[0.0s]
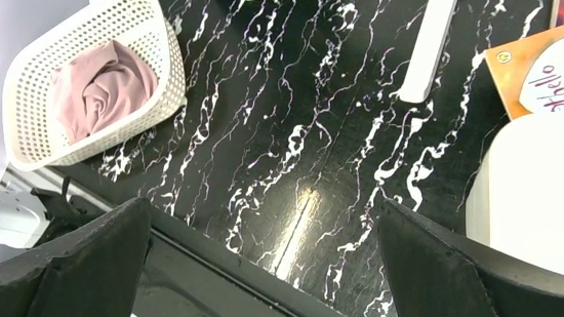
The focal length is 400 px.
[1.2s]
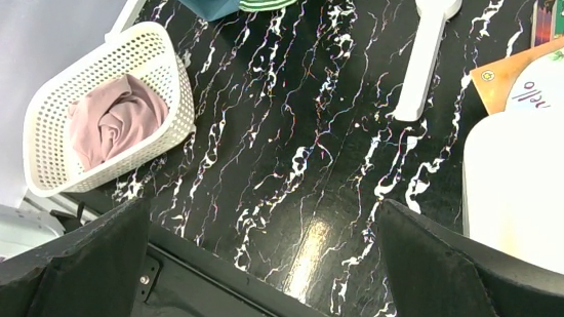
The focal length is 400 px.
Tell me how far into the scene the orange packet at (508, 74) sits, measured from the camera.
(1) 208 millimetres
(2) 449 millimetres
(2) 449 millimetres
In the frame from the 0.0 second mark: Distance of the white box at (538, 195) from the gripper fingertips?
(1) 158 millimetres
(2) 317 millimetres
(1) 158 millimetres
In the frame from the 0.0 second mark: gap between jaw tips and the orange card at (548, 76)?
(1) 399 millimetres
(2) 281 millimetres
(1) 399 millimetres
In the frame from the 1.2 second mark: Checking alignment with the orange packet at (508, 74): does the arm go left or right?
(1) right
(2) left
(1) right
